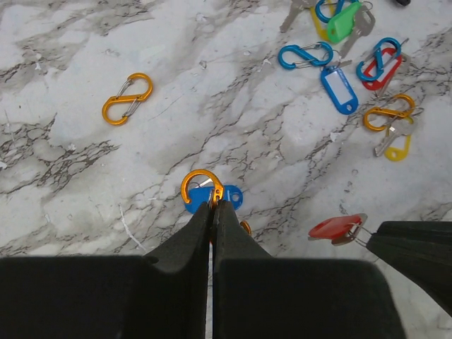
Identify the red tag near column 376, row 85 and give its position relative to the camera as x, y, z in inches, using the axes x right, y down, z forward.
(5.4, -3.2, 10.1)
